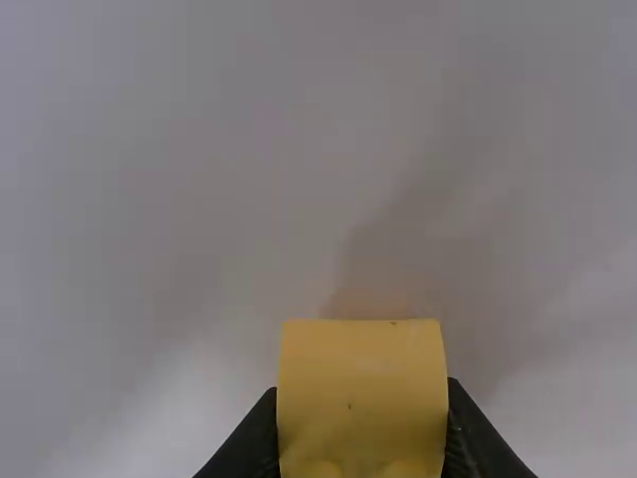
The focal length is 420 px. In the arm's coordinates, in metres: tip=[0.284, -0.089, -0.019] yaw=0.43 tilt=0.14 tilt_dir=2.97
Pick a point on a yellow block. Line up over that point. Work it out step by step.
Yellow block: pixel (363, 393)
Going straight down, the gripper lands at: (350, 408)
Gap right in the picture: about 0.003 m
Gap up in the picture: about 0.014 m
Picture right, in the arm's axes = (cos(yaw), sin(yaw)) = (cos(0.43), sin(0.43)) = (0.909, 0.417)
Picture up, in the arm's axes = (-sin(yaw), cos(yaw)) = (-0.417, 0.909)
Move = gap right * picture right + gap up * picture up = 0.003 * (0.909, 0.417) + 0.014 * (-0.417, 0.909) = (-0.003, 0.014) m
New position = tip + move = (0.284, -0.089) + (-0.003, 0.014) = (0.281, -0.075) m
Length of the move = sqrt((-0.003)^2 + 0.014^2) = 0.014 m
Lined up already (within 0.02 m)? 0.014 < 0.02, so yes
